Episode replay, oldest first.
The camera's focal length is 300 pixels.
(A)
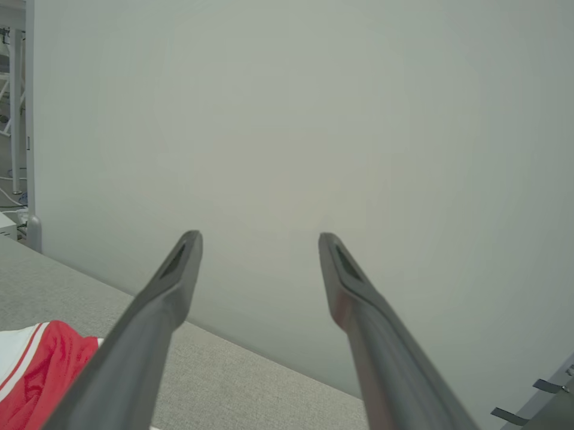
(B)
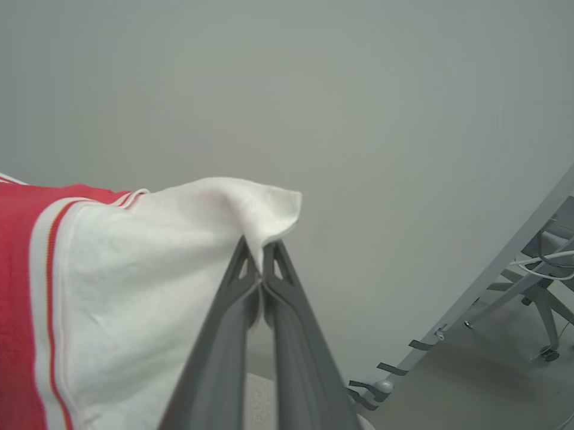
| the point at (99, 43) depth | 40.5 cm. |
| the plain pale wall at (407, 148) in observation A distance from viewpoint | 47.3 cm. |
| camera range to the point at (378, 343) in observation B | 63.7 cm. |
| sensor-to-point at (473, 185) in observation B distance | 47.0 cm. |
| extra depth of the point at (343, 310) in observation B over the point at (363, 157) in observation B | 14.3 cm. |
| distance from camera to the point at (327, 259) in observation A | 9.9 cm. |
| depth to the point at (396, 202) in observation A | 50.2 cm. |
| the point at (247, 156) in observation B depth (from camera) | 47.1 cm. |
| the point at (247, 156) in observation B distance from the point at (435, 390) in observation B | 117.0 cm. |
